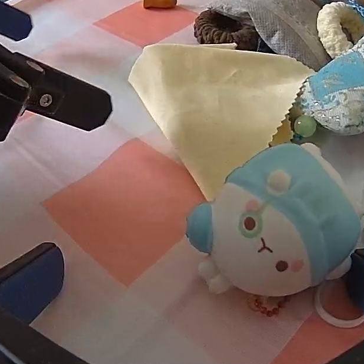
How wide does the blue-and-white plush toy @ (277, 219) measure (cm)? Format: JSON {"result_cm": 4}
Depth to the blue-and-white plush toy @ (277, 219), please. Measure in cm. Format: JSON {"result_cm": 12}
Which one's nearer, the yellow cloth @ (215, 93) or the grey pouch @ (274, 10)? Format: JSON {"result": "yellow cloth"}
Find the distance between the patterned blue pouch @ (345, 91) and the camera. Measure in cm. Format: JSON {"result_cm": 18}
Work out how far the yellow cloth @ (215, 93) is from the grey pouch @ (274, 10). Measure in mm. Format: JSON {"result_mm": 73}
